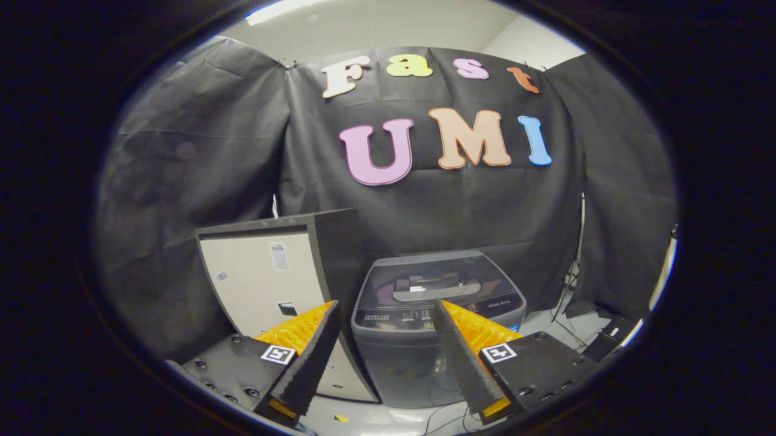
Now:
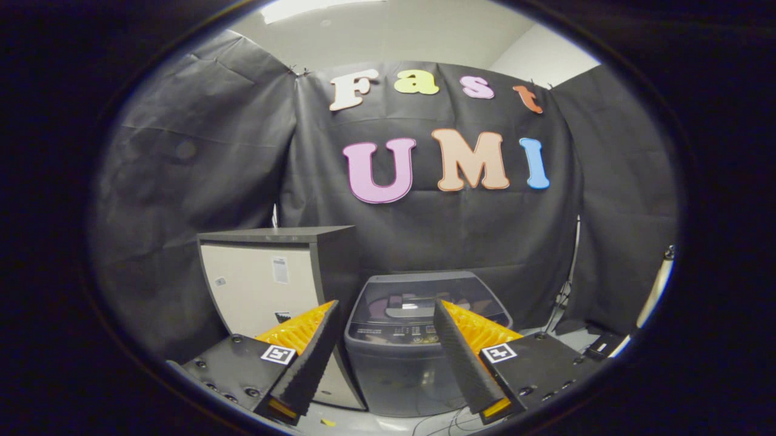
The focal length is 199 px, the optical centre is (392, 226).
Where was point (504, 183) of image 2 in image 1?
[506, 159]
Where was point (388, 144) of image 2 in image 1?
[385, 125]
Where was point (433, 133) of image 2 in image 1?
[430, 113]
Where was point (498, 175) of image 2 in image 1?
[499, 151]
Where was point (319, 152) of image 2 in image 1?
[315, 139]
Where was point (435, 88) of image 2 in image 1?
[429, 71]
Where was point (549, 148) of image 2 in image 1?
[549, 125]
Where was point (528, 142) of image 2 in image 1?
[527, 120]
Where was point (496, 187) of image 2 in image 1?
[498, 163]
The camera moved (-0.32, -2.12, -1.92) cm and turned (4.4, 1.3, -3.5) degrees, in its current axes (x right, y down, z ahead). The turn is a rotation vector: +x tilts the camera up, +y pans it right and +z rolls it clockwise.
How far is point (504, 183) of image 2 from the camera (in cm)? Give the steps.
Match in image 1: (506, 159)
Lens distortion: too large to triangulate
Depth by eye ≈ 74.4 cm
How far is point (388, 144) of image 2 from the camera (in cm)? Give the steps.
Match in image 1: (385, 125)
Lens distortion: too large to triangulate
Depth by eye ≈ 73.4 cm
